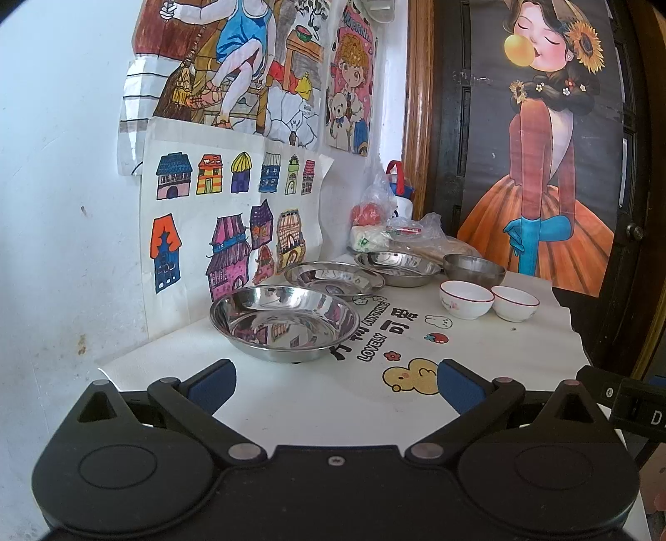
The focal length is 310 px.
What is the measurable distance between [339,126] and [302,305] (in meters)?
0.418

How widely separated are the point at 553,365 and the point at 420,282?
0.935 feet

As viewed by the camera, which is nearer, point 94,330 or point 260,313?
point 94,330

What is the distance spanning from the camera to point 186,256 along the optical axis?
332mm

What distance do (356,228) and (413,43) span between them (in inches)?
23.88

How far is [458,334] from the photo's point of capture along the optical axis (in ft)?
1.293

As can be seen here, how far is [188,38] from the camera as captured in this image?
22.5 centimetres

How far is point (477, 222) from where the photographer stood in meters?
0.991

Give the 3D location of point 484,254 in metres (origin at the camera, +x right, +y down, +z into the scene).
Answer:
(0.529, -0.116, 1.019)

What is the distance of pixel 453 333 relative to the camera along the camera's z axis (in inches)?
15.60

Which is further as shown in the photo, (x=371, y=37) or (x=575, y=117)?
(x=575, y=117)

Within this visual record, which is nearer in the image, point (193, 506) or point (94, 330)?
point (193, 506)

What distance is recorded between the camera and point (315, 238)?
0.593 metres

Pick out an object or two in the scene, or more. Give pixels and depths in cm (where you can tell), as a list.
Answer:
- white table (291, 408): 24.5 cm
- steel bowl (473, 266)

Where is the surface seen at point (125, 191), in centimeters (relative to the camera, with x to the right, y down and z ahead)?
(-20.1, -9.1, 23.8)

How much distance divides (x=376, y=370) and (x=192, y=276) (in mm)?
238

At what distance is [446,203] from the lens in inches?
40.05

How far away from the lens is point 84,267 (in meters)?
0.214
